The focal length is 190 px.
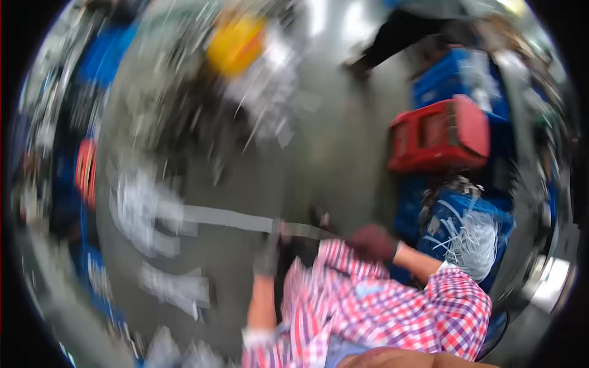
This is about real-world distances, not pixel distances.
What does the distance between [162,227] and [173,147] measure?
0.917 feet

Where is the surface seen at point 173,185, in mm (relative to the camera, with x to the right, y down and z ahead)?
(-380, 11, 490)

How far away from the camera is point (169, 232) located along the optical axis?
506 millimetres

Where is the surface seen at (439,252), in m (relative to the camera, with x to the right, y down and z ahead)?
(0.646, 0.321, 0.638)

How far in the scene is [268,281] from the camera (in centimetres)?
37.2

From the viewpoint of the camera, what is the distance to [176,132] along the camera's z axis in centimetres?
37.8

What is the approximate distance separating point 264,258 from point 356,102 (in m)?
1.355

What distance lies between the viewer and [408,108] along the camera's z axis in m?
1.182

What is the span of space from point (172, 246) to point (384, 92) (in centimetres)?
164.7

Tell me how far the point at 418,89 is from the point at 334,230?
118.8cm

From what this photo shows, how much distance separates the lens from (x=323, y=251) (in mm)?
549

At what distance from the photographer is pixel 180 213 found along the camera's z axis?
50.5cm

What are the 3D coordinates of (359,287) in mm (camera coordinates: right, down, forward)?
(107, 183, 278)

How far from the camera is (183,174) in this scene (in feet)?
1.593

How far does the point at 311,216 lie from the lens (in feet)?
4.117

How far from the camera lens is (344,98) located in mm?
1348
